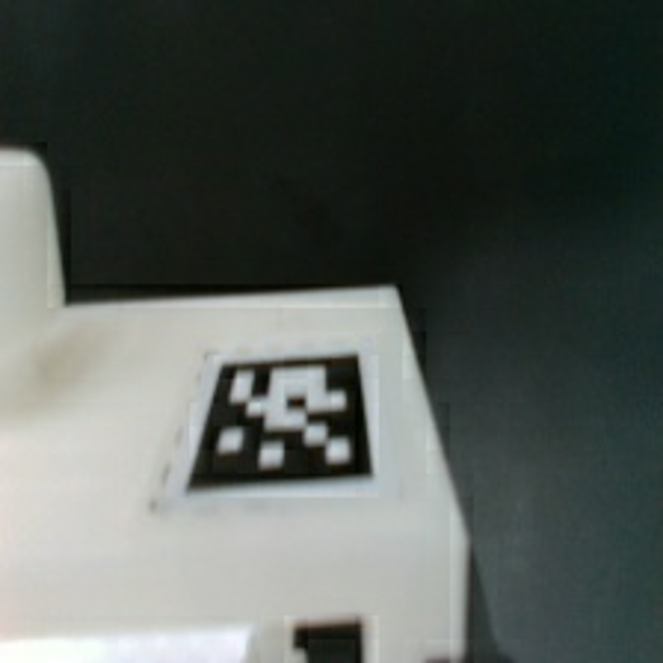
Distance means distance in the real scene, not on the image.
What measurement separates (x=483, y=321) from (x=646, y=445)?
1.71 inches

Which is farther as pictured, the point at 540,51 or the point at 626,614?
the point at 626,614

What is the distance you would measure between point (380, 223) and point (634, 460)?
0.224ft

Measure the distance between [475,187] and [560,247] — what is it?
0.068ft

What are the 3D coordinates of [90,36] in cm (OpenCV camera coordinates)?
(-4.8, -3.2, 9.2)

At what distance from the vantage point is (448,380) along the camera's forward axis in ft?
0.346

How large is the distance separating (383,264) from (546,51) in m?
0.041

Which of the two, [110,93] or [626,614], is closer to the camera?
[110,93]

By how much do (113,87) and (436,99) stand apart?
0.065 m

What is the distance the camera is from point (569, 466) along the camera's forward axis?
110 millimetres

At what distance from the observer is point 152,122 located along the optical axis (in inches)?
3.73

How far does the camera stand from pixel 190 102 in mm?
94

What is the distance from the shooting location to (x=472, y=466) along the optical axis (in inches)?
4.28

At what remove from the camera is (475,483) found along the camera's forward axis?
0.359 feet

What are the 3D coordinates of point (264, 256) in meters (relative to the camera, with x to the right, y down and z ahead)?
(-0.015, -0.008, 0.100)

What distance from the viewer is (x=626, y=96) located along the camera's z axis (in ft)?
0.319

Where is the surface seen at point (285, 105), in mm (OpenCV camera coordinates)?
(-10, -25, 95)

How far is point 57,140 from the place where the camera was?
0.311 ft

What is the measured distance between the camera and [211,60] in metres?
0.093
